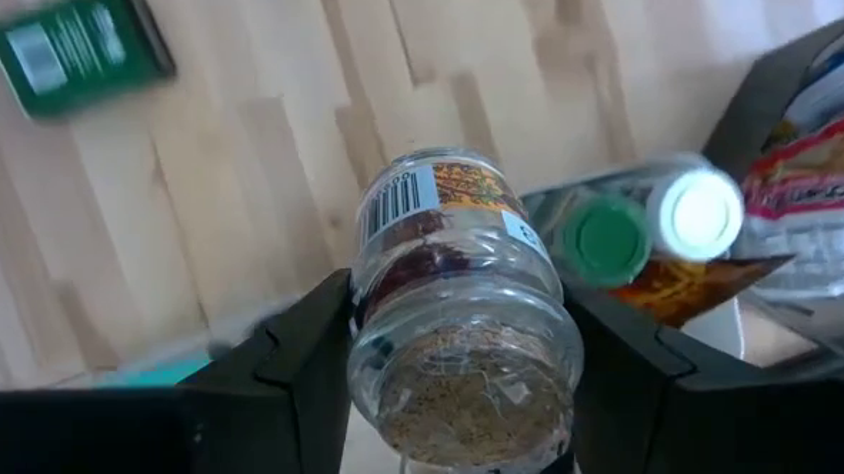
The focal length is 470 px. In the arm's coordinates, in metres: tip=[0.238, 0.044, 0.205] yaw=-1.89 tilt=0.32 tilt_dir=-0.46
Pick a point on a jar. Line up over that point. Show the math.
Jar: at (466, 360)
Going straight down, the gripper lands at: (457, 293)
Error right in the image: about -0.005 m
Error up in the image: about -0.002 m
Image right, in the arm's axes = (cos(yaw), sin(yaw)) = (cos(-1.89), sin(-1.89)) = (-0.314, -0.949)
Image up, in the arm's axes = (-sin(yaw), cos(yaw)) = (0.949, -0.314)
Move = error right * image right + error up * image up = -0.005 * (-0.314, -0.949) + (-0.002) * (0.949, -0.314) = (0.000, 0.005) m
Target = tip + move = (0.238, 0.044) + (0.000, 0.005) = (0.238, 0.049) m
Distance to move = sqrt(0.000^2 + 0.005^2) = 0.005 m
Lined up before the move (within 0.02 m)? 0.005 < 0.02, so yes
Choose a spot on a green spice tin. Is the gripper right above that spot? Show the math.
Green spice tin: at (79, 47)
Going straight down, the gripper lands at: (457, 293)
Error right in the image: about -0.195 m
Error up in the image: about 0.107 m
Image right, in the arm's axes = (cos(yaw), sin(yaw)) = (cos(-1.89), sin(-1.89)) = (-0.314, -0.949)
Image up, in the arm's axes = (-sin(yaw), cos(yaw)) = (0.949, -0.314)
Move = error right * image right + error up * image up = -0.195 * (-0.314, -0.949) + 0.107 * (0.949, -0.314) = (0.163, 0.151) m
Target = tip + move = (0.238, 0.044) + (0.163, 0.151) = (0.401, 0.195) m
Distance to move = sqrt(0.163^2 + 0.151^2) = 0.222 m
Lined up (within 0.02 m)? 0.222 >= 0.02, so no
